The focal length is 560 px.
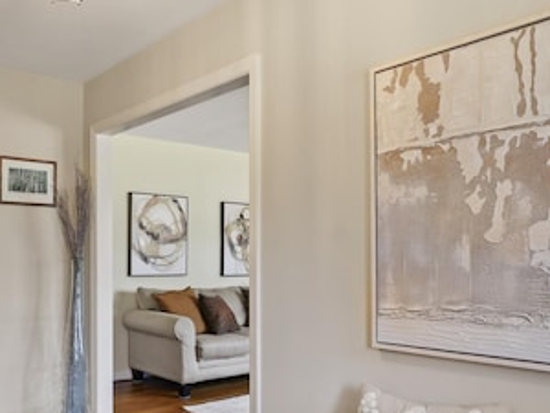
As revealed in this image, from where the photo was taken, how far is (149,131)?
5.78 metres

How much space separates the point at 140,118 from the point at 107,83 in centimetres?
54

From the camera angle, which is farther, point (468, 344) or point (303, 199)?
point (303, 199)

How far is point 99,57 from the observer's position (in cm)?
378

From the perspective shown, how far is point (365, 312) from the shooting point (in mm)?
2326

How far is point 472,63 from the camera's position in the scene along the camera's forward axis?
2057mm

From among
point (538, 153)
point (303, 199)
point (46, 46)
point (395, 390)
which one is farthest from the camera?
point (46, 46)

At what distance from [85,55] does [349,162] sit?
222cm

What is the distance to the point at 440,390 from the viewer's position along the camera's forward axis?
208 cm

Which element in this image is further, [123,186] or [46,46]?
[123,186]

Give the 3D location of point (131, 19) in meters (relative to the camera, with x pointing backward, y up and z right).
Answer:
(-3.21, 1.06, -0.83)

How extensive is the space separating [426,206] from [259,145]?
954 mm

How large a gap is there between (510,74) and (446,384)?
3.57 ft

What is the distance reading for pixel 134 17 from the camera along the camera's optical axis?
3195 mm

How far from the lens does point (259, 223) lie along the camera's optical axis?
9.06ft

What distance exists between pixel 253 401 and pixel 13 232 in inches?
87.7

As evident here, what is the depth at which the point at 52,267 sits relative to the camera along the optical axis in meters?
4.00

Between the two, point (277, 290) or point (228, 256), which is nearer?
point (277, 290)

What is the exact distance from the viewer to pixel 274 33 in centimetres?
280

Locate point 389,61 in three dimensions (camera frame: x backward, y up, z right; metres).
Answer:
(-2.30, 0.56, 0.44)

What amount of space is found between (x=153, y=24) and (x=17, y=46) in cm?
98

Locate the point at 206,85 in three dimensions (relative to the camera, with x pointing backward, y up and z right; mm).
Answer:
(-3156, 669, -395)

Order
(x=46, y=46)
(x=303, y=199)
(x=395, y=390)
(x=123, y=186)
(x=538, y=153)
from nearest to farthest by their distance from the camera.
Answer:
(x=538, y=153) < (x=395, y=390) < (x=303, y=199) < (x=46, y=46) < (x=123, y=186)
